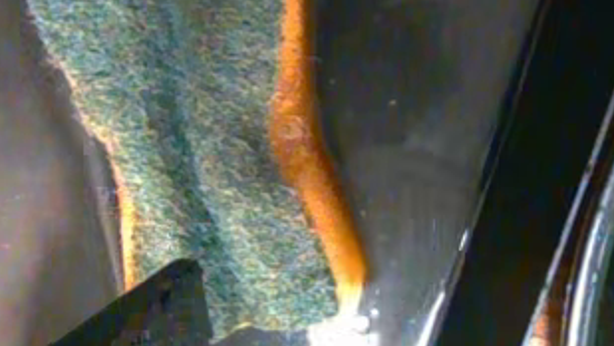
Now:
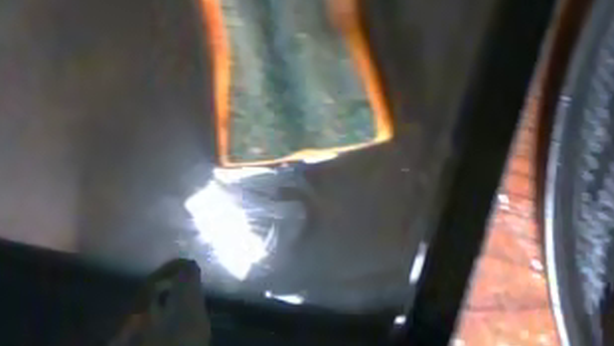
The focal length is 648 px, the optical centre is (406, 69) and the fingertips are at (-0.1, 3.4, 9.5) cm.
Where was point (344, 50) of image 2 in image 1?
[290, 200]
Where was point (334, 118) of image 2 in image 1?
[277, 296]
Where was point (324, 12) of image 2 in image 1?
[261, 152]
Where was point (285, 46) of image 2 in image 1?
[207, 201]
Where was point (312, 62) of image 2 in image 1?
[244, 225]
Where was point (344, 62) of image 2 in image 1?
[290, 219]
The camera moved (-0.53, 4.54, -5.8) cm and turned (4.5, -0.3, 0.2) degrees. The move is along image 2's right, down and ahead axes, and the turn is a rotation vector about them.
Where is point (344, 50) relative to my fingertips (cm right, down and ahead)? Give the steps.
Same point in image 1: (290, 200)
Lens distortion: small
With the camera's turn undone = (290, 200) rotated by (-4.5, 0.3, -0.2) degrees = (292, 254)
Shift in y = 254 - 50 = 204 px
Pixels from centre = 254 - 69 = 185 px
Depth = (focal length · move down - pixels from centre · move ahead) / shift = (648 · 4.54 - 185 · (-5.8)) / 204 = (2941.92 - (-1073)) / 204 = 4014.92 / 204 = 19.7 cm
Right of the camera = (x - centre x) · depth / focal length = (344 - 406) · 19.7 / 648 = -1.9 cm
Down from the camera = (y - centre y) · depth / focal length = (50 - 69) · 19.7 / 648 = -0.6 cm
From the fingertips = (right, down, depth) - fingertips = (-1.9, -0.6, 19.7) - (-0.1, 3.4, 9.5) = (-1.8, -4.0, 10.2) cm
If I closed now, would that point be between the fingertips? no
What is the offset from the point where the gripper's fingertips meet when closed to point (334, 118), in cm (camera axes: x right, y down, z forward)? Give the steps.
Same point in image 1: (277, 296)
Lens distortion: small
With the camera's turn undone = (277, 296) rotated by (-4.5, 0.3, -0.2) degrees = (277, 355)
Shift in y = 355 - 118 = 237 px
Pixels from centre = 355 - 69 = 286 px
Depth = (focal length · move down - pixels from centre · move ahead) / shift = (648 · 4.54 - 286 · (-5.8)) / 237 = (2941.92 - (-1658.8)) / 237 = 4600.72 / 237 = 19.4 cm
Right of the camera = (x - centre x) · depth / focal length = (334 - 406) · 19.4 / 648 = -2.2 cm
Down from the camera = (y - centre y) · depth / focal length = (118 - 69) · 19.4 / 648 = 1.5 cm
From the fingertips = (right, down, depth) - fingertips = (-2.2, 1.5, 19.4) - (-0.1, 3.4, 9.5) = (-2.1, -1.9, 9.9) cm
If I closed now, would that point be between the fingertips? no
